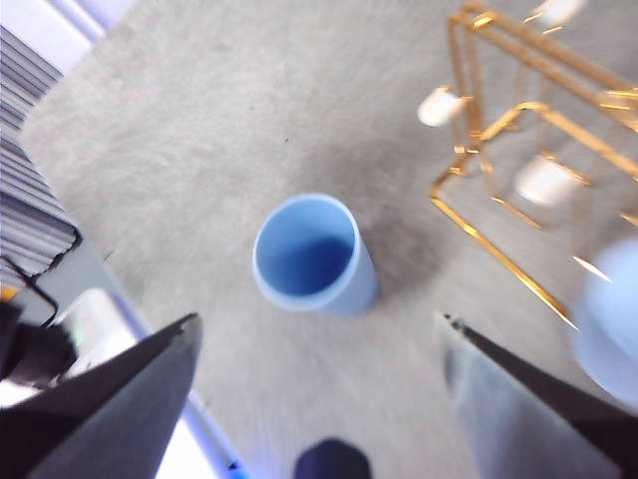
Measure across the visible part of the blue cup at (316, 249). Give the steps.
True span: about 8.4 cm
Edges: (312, 310), (321, 193)
Span in pixels = sqrt((321 - 312)^2 + (310 - 193)^2) = 117 px
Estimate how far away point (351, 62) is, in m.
0.490
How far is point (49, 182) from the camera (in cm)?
60.1
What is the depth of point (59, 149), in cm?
61.8
